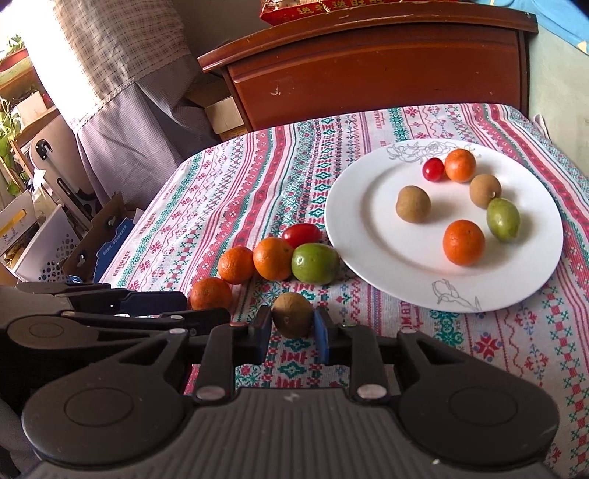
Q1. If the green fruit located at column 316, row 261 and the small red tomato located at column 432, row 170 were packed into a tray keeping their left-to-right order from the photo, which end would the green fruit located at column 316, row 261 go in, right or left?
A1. left

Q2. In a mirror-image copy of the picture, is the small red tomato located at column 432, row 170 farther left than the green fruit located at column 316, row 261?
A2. yes

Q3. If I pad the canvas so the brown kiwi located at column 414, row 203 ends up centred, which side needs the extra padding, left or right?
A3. right

